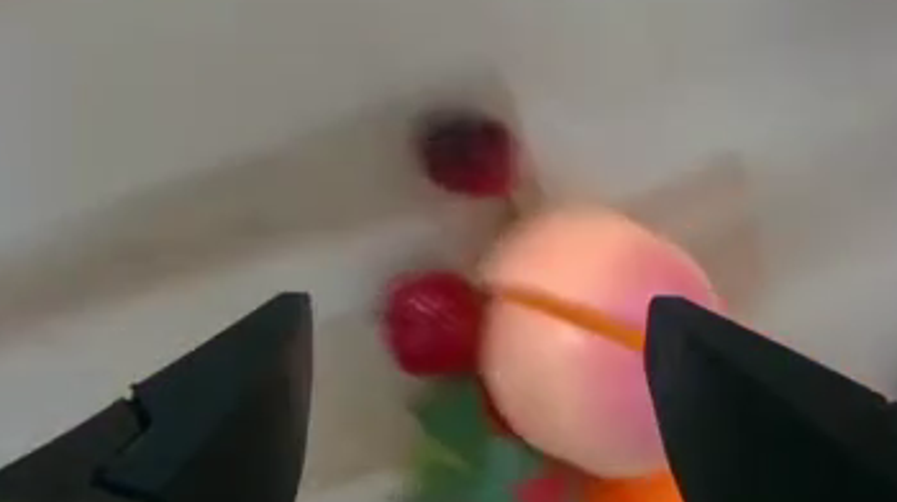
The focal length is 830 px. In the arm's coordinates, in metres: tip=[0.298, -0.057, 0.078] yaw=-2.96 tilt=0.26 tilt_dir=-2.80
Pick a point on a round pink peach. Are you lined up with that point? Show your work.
Round pink peach: pixel (585, 344)
Where the gripper would land: (367, 171)
Gap right in the image ≈ 0.035 m
Gap up in the image ≈ -0.027 m
Image right, in the arm's axes = (cos(yaw), sin(yaw)) = (cos(-2.96), sin(-2.96)) = (-0.984, -0.181)
Image up, in the arm's axes = (-sin(yaw), cos(yaw)) = (0.181, -0.984)
Move = gap right × image right + gap up × image up = 0.035 × (-0.984, -0.181) + (-0.027) × (0.181, -0.984) = (-0.039, 0.020) m
Goal = tip + move = (0.298, -0.057) + (-0.039, 0.020) = (0.259, -0.037) m
Distance to move = √((-0.039)² + 0.020²) = 0.044 m
Lined up (within 0.02 m)? 0.044 ≥ 0.02, so no
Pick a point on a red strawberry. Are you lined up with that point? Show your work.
Red strawberry: pixel (477, 490)
Where the gripper would land: (367, 171)
Gap right in the image ≈ 0.018 m
Gap up in the image ≈ -0.066 m
Image right, in the arm's axes = (cos(yaw), sin(yaw)) = (cos(-2.96), sin(-2.96)) = (-0.984, -0.181)
Image up, in the arm's axes = (-sin(yaw), cos(yaw)) = (0.181, -0.984)
Move = gap right × image right + gap up × image up = 0.018 × (-0.984, -0.181) + (-0.066) × (0.181, -0.984) = (-0.030, 0.062) m
Goal = tip + move = (0.298, -0.057) + (-0.030, 0.062) = (0.268, 0.005) m
Distance to move = √((-0.030)² + 0.062²) = 0.069 m
Lined up (within 0.02 m)? 0.069 ≥ 0.02, so no
